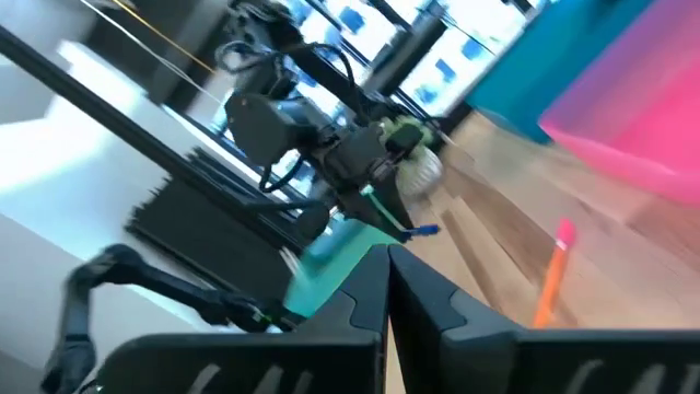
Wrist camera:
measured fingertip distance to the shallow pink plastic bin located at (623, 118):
368 millimetres.
